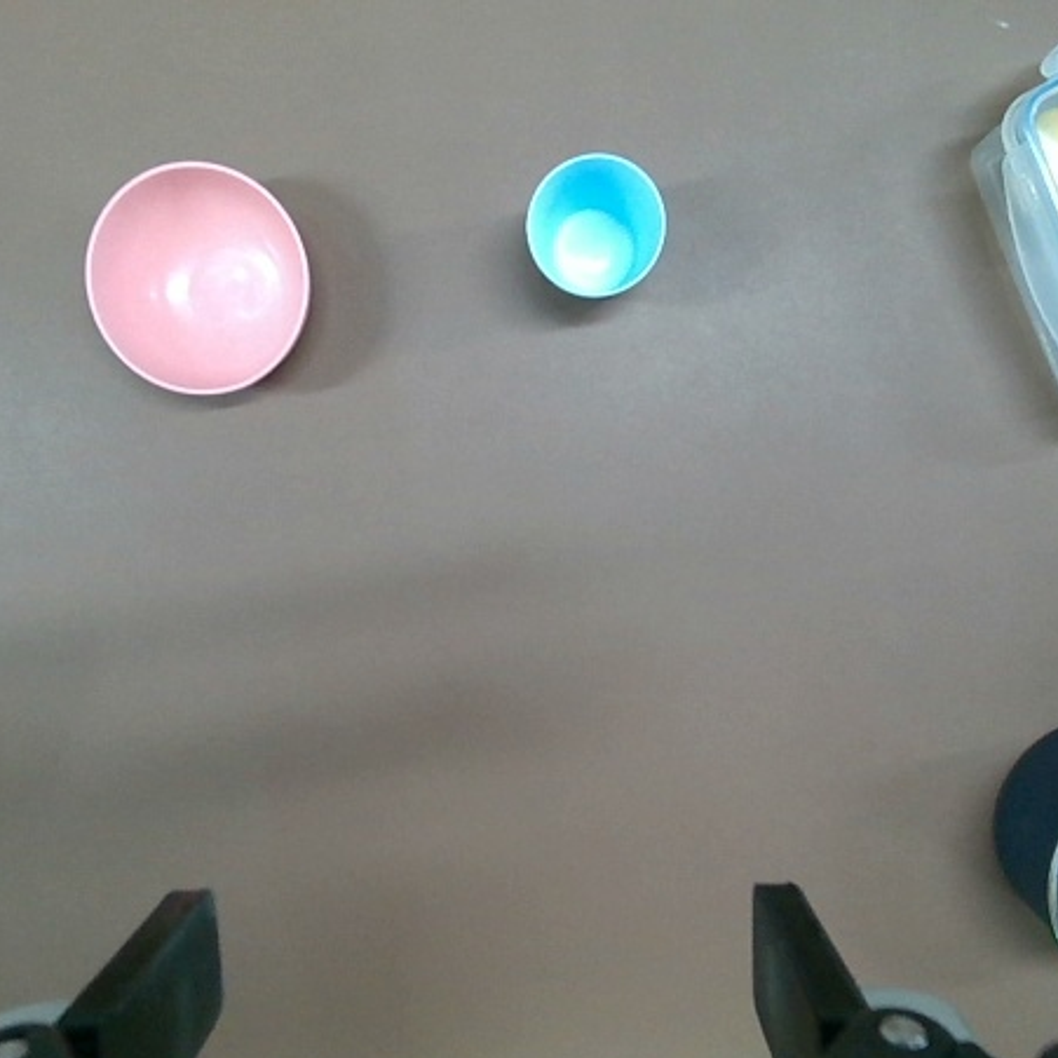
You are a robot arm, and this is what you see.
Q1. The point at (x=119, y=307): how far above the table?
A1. Approximately 1.1 inches.

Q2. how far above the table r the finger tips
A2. Approximately 17.8 inches.

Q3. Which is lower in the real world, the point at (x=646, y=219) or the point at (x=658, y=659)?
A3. The point at (x=658, y=659).

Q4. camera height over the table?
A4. Approximately 23.8 inches.

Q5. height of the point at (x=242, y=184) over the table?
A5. Approximately 1.2 inches.

